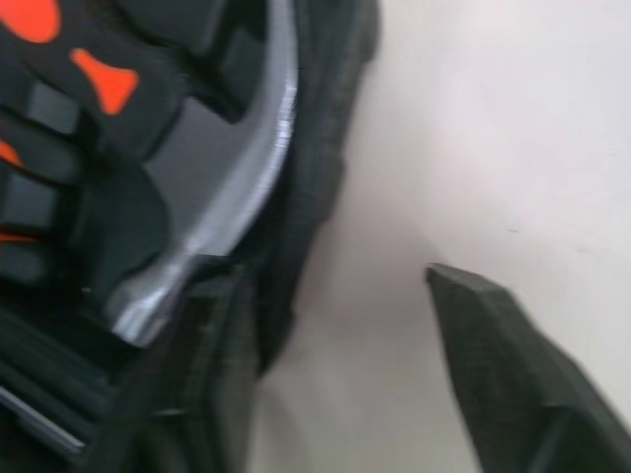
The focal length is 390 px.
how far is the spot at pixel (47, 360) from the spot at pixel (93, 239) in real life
Around 0.037 metres.
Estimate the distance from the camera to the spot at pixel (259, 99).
Around 0.092 metres.
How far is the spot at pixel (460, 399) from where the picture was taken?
Around 0.082 metres.
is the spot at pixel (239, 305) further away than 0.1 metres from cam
No.
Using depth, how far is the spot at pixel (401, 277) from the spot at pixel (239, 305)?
Around 0.049 metres.
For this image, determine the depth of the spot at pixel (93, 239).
Around 0.122 metres.
